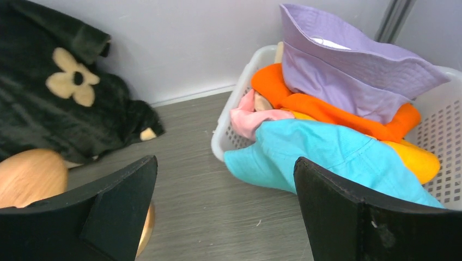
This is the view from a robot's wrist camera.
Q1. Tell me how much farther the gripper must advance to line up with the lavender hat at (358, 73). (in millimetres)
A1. Still 166 mm.

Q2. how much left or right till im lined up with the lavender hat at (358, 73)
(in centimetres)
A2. 16.9 cm right, approximately.

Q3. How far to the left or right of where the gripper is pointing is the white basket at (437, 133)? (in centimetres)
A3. About 33.1 cm right.

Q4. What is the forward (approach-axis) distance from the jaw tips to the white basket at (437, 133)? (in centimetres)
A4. About 15.1 cm along the axis.

